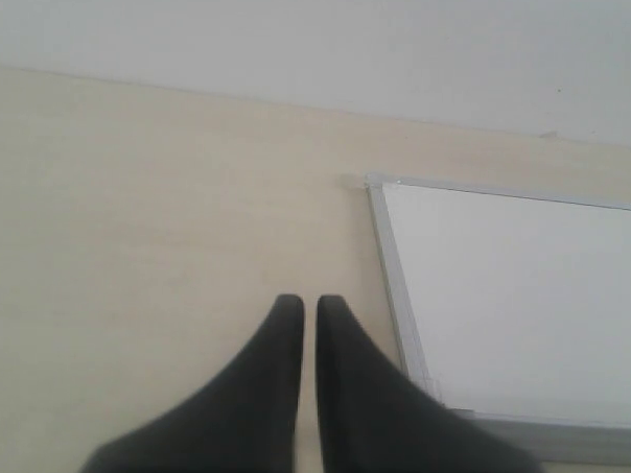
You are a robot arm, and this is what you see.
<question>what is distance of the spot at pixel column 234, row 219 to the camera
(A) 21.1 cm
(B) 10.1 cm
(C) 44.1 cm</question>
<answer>(C) 44.1 cm</answer>
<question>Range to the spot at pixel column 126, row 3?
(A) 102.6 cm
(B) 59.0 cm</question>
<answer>(B) 59.0 cm</answer>
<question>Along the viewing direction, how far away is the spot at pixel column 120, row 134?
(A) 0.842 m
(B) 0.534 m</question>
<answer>(B) 0.534 m</answer>
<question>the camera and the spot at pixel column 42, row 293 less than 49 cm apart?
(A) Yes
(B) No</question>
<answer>(A) Yes</answer>
